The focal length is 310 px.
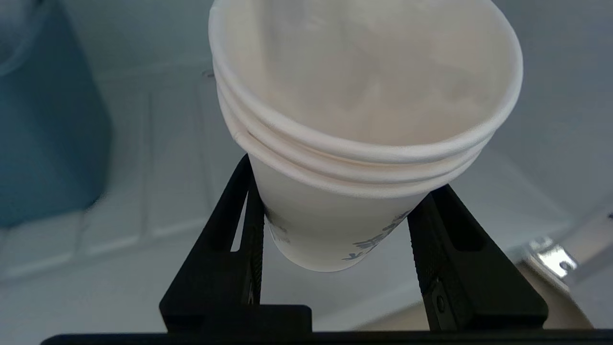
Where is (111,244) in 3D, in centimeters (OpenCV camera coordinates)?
(-9.9, 3.7, 15.5)

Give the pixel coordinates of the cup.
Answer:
(364, 120)

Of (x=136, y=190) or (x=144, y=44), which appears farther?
(x=144, y=44)

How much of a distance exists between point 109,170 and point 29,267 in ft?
0.20

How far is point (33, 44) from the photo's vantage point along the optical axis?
0.13 m

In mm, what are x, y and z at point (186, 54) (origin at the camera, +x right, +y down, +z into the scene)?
(-97, -90, 245)

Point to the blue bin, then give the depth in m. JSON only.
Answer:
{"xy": [48, 120], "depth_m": 0.133}

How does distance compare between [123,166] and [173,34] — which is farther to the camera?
[173,34]

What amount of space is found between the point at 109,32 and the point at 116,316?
0.20 meters

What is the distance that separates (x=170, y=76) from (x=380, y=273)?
0.682 feet

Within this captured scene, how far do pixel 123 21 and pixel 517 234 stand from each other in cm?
28.8

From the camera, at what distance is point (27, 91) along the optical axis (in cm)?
12.2

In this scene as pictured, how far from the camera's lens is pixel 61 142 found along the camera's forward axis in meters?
0.14

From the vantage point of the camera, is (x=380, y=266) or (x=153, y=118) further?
(x=153, y=118)

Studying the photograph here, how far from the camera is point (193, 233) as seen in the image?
6.36 inches

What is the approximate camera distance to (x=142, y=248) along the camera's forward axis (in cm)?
15.4

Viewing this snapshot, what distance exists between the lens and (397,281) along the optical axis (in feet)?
0.52

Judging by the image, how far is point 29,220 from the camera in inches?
6.28

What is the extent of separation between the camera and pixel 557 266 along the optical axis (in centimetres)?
16.0
